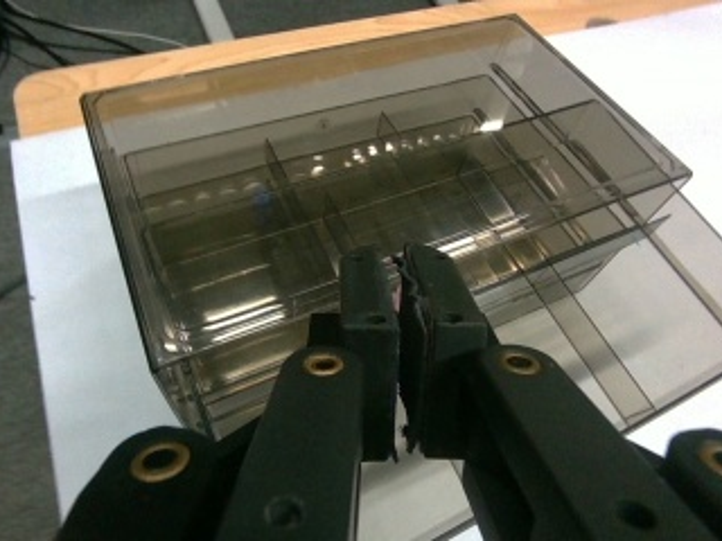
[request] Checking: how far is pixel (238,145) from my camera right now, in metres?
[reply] 0.257
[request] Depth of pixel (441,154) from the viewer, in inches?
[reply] 11.9
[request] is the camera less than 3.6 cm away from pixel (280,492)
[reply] No
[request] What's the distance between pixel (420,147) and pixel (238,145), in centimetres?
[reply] 11.1
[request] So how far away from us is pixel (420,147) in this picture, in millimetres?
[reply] 301
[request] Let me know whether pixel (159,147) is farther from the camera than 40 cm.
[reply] No
